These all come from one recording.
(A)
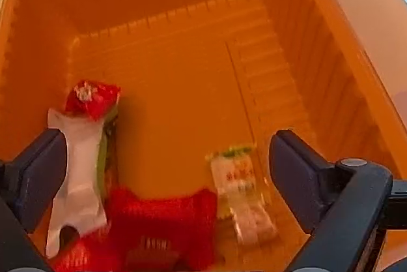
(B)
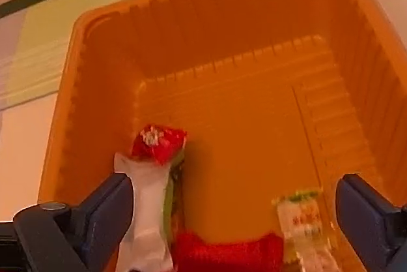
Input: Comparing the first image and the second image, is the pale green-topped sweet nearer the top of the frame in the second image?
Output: no
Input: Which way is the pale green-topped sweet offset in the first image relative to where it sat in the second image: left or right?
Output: left
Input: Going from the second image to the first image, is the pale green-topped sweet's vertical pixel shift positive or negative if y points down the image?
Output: negative
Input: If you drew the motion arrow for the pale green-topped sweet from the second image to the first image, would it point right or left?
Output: left
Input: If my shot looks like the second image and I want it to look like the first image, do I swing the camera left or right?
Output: right
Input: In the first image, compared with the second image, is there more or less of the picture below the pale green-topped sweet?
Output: more
